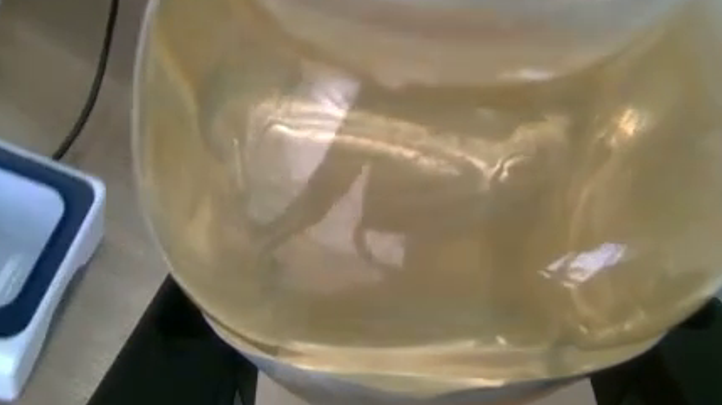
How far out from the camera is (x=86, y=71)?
0.43 m

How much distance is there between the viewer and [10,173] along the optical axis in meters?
0.29

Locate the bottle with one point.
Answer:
[455,182]

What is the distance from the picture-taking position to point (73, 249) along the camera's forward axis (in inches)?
11.22

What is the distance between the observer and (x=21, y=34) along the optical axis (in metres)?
0.42

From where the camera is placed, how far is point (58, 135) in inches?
15.16

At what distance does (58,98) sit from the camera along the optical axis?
402 mm

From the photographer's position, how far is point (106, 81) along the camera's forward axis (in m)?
0.43

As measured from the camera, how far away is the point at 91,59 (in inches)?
17.13

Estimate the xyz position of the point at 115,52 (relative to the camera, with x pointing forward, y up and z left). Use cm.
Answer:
(45.0, 12.5, 20.5)
